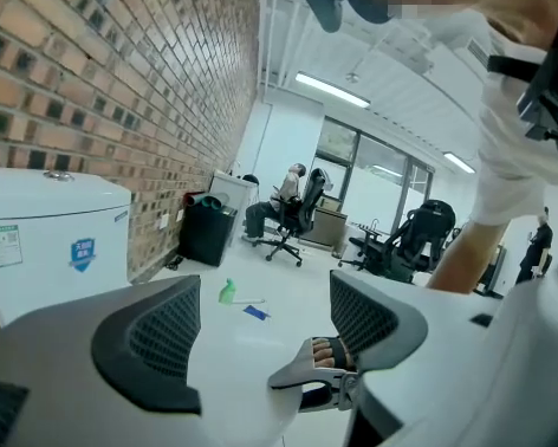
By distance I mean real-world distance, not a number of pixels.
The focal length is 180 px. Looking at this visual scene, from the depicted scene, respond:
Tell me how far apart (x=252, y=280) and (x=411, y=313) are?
5.233 ft

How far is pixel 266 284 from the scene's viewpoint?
1.572 m

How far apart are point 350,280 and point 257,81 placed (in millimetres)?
3254

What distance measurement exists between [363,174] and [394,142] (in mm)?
1106

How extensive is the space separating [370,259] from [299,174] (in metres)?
1.591

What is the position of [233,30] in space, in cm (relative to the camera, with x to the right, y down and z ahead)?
(-30.5, -133.6, 76.9)

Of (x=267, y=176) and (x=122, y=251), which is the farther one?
(x=267, y=176)

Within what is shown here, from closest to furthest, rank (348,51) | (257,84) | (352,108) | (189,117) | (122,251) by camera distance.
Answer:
(122,251)
(189,117)
(348,51)
(257,84)
(352,108)

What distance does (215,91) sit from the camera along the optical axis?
1.026 meters

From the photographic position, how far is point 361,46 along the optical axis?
136.9cm

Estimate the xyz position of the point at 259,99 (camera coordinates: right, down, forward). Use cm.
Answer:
(-34.9, -232.1, 283.1)

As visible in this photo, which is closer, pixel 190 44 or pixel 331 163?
pixel 190 44

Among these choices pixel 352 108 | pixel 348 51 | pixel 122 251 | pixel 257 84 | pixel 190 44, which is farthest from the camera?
pixel 352 108

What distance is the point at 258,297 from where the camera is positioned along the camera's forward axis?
1338 mm

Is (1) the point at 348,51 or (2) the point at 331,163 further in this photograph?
(2) the point at 331,163

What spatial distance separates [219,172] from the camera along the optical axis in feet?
6.386

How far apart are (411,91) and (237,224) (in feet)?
10.692

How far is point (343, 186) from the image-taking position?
11.989ft

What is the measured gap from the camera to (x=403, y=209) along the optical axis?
3902 millimetres

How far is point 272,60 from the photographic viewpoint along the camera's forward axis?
2.225 meters

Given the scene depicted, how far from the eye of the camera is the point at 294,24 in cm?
120.9

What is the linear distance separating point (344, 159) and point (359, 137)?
25.17 inches

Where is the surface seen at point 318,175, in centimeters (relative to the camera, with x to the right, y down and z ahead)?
(46.4, -54.3, 198.5)
